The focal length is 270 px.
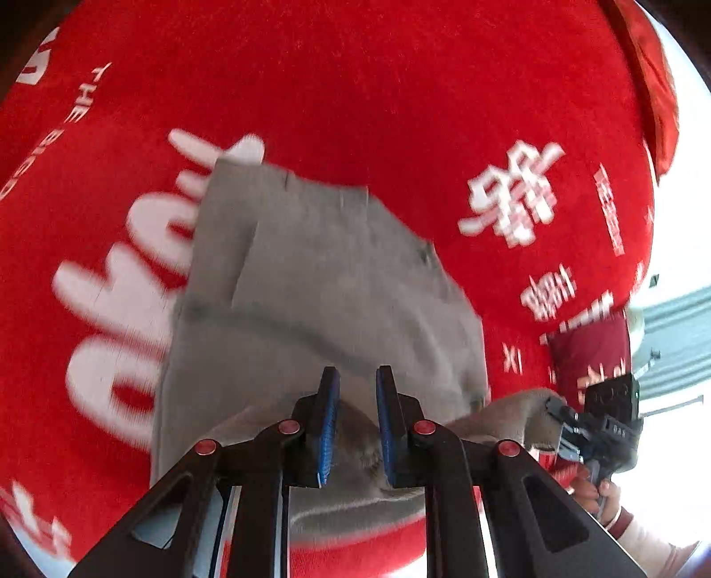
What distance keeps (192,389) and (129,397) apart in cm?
4.8

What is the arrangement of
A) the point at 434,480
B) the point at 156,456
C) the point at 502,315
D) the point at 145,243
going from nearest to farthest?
1. the point at 434,480
2. the point at 156,456
3. the point at 145,243
4. the point at 502,315

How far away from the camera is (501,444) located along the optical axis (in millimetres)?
66

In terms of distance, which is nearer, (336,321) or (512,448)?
(512,448)

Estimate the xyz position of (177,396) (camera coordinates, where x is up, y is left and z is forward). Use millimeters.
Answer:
(-61, 111, 139)

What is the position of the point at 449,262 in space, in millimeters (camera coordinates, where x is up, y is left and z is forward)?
(64, -164, 445)

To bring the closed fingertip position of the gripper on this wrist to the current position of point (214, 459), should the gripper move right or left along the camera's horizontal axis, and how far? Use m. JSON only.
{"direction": "left", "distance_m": 0.039}

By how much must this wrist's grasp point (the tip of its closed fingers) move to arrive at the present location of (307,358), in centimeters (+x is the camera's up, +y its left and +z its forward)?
(-1.1, 3.6, 7.8)

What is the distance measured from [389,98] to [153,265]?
29.0 centimetres

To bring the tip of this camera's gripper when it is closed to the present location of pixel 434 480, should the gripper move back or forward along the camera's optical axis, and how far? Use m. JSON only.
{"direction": "back", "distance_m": 0.075}

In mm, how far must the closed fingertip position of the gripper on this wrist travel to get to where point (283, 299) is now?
107

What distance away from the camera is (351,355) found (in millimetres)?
235

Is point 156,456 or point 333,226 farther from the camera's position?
point 333,226

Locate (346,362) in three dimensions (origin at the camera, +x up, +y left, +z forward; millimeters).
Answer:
(-53, 6, 228)

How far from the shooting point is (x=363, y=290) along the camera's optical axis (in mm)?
277

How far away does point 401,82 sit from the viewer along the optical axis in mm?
230

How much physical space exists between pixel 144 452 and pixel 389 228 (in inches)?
13.80

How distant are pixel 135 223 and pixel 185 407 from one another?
0.146m

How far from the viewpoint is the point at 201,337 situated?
0.168 m

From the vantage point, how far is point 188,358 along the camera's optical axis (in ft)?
0.511

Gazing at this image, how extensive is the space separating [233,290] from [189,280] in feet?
0.121

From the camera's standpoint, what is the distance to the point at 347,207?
311 mm

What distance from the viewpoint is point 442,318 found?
1.149 feet

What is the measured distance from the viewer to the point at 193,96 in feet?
0.670

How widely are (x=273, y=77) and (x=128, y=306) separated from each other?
0.880 feet

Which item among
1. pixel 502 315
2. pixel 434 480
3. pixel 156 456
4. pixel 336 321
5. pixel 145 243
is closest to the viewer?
pixel 434 480

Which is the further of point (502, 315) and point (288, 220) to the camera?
point (502, 315)
